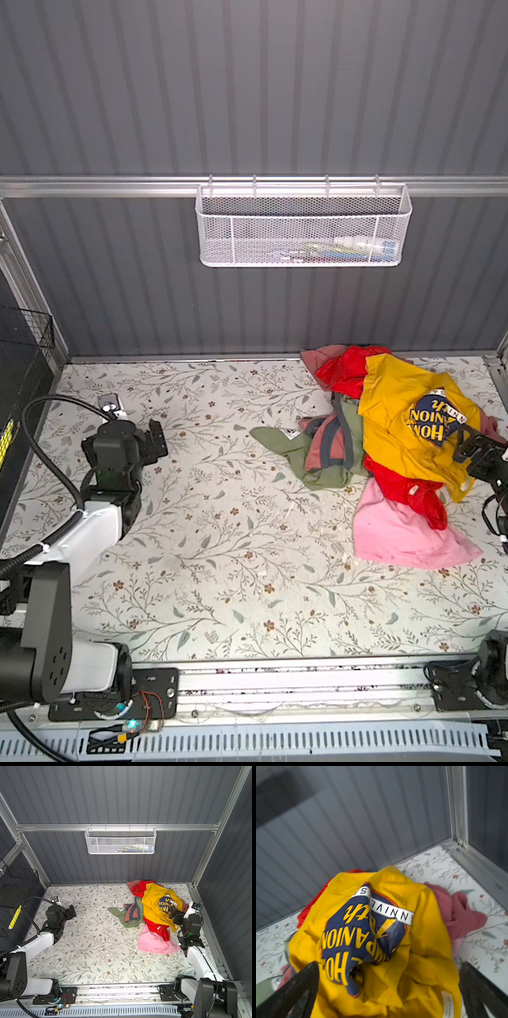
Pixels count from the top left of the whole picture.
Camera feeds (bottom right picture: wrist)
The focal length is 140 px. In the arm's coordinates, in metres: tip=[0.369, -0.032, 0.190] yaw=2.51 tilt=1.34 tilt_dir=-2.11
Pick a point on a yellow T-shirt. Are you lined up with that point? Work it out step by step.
Yellow T-shirt: at (413, 940)
Going straight down, the gripper lands at: (429, 1014)
Offset right in the picture ≈ -0.002 m
Offset up in the picture ≈ 0.081 m
Picture right, in the arm's axes = (cos(yaw), sin(yaw)) = (cos(2.51), sin(2.51)) = (-0.807, 0.590)
Picture up, in the arm's axes = (-sin(yaw), cos(yaw)) = (-0.590, -0.807)
Move = offset right · picture right + offset up · picture up = -0.002 · (-0.807, 0.590) + 0.081 · (-0.590, -0.807) = (-0.046, -0.067) m
Goal = tip + move = (0.369, -0.032) + (-0.046, -0.067) = (0.323, -0.099) m
Length of the move = √((-0.046)² + (-0.067)²) = 0.081 m
Lined up (within 0.02 m)? 0.081 ≥ 0.02, so no
